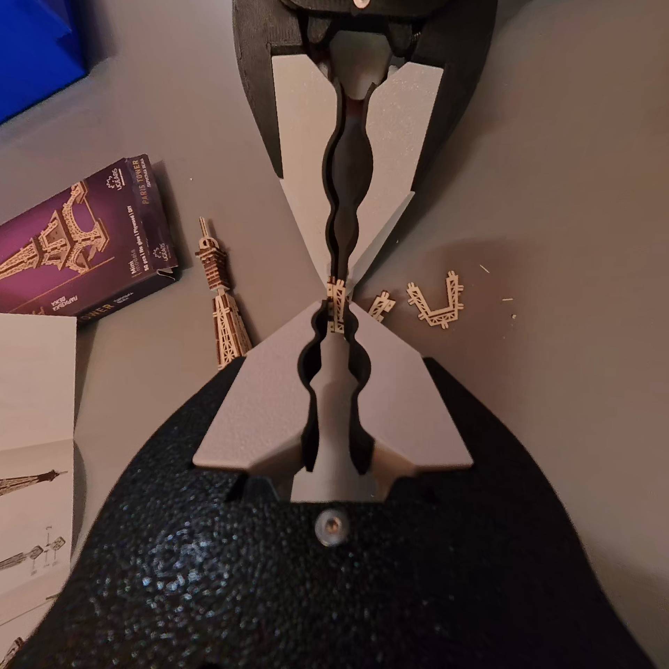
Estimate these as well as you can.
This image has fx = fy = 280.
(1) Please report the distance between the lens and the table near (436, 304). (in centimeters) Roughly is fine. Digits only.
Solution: 16
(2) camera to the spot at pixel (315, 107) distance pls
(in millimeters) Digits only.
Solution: 111
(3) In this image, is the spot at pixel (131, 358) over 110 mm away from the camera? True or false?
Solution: True.
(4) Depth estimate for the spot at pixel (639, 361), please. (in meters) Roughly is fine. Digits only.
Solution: 0.14
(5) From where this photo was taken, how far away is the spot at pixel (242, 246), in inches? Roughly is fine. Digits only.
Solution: 7
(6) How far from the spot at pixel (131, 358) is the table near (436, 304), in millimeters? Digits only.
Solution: 208
